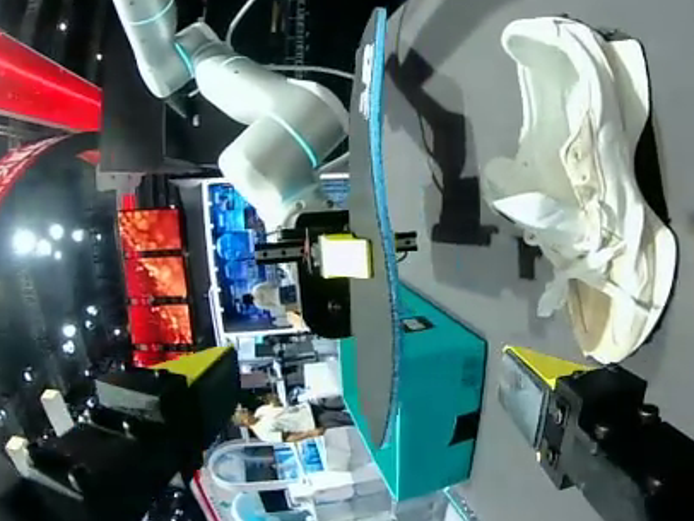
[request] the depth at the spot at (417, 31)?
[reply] The camera is 0.577m from the spot at (417, 31).
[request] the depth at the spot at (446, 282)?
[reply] The camera is 0.591m from the spot at (446, 282).
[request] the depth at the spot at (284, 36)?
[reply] The camera is 2.140m from the spot at (284, 36).
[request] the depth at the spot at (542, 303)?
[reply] The camera is 0.259m from the spot at (542, 303).
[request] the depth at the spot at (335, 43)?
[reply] The camera is 2.111m from the spot at (335, 43).
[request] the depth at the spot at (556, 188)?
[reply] The camera is 0.232m from the spot at (556, 188).
